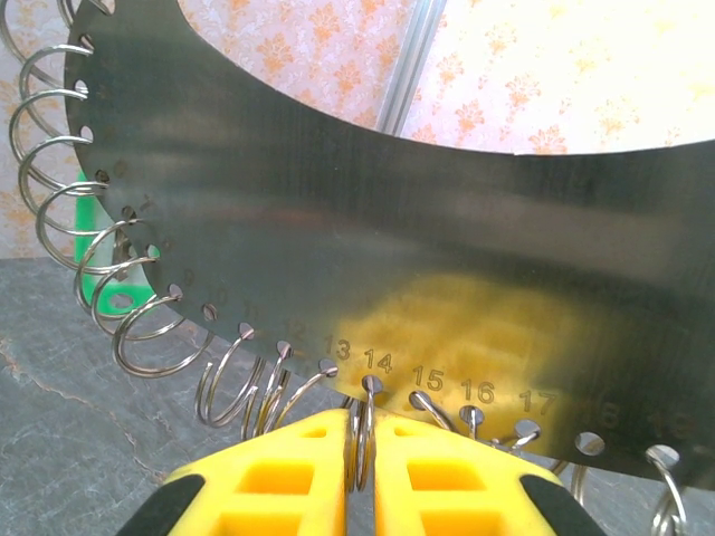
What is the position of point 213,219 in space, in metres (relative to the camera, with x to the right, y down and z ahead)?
(-0.037, -0.011, 0.108)

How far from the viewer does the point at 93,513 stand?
0.271 m

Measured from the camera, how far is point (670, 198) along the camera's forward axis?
0.077 m

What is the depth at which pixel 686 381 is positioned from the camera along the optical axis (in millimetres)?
79

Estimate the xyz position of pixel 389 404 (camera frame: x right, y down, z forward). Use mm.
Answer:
(6, 32, 99)

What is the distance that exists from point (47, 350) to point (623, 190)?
1.465 feet

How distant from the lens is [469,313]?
0.090 m

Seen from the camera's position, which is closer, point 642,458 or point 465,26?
point 642,458

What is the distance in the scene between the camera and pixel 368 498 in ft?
1.125

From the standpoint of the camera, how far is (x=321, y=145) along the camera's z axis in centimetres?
9.4

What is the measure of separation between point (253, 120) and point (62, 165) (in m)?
0.543

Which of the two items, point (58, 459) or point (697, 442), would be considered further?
point (58, 459)

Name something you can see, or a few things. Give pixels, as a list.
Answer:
- small split ring [360,450]

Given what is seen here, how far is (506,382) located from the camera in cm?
8.9

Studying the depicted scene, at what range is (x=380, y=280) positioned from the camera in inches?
3.82

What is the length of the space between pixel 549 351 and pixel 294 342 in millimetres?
58

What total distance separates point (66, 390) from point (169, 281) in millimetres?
308

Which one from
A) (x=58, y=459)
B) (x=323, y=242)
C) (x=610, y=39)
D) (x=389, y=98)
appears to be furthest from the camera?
(x=389, y=98)
